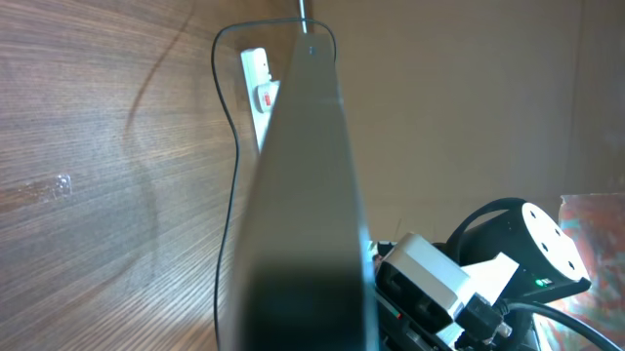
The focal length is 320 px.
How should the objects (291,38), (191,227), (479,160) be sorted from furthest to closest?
(479,160) → (291,38) → (191,227)

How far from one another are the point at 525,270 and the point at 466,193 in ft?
2.50

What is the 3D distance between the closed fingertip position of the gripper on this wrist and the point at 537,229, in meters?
0.19

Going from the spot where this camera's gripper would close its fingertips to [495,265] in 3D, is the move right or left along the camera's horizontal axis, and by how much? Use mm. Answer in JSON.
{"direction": "right", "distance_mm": 93}

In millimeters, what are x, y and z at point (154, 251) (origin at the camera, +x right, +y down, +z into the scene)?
(-177, 84, 352)

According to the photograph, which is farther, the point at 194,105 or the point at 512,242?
the point at 194,105

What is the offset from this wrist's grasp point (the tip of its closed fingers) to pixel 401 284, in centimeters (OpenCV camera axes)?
(4.7, 2.2, 6.8)

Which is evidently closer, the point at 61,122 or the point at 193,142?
the point at 61,122

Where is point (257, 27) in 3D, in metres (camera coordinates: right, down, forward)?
(-0.102, -0.272, 0.577)

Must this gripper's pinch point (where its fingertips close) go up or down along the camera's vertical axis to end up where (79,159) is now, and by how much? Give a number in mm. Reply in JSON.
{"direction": "up", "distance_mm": 48}

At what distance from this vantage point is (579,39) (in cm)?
75.2

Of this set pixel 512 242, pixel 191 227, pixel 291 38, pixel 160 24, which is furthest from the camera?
pixel 291 38

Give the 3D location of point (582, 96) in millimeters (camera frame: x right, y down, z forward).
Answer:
(672, -201, 780)

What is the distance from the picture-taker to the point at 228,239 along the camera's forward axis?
1.598 feet

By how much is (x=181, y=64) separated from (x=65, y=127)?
167mm

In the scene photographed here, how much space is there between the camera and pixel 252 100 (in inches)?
21.68

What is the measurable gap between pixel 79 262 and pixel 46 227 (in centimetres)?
4.3

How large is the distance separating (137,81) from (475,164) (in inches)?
33.12

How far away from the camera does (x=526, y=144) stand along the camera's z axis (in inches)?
32.98

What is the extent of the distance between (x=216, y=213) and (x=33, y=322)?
0.788 ft

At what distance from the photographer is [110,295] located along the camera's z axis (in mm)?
300

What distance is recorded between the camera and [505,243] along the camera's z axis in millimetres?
211

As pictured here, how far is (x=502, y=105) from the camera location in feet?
2.71

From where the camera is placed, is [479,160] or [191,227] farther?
[479,160]

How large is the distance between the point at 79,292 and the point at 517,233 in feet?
1.14

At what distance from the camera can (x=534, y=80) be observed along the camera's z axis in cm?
79.5

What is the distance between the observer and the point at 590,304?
224.8 cm
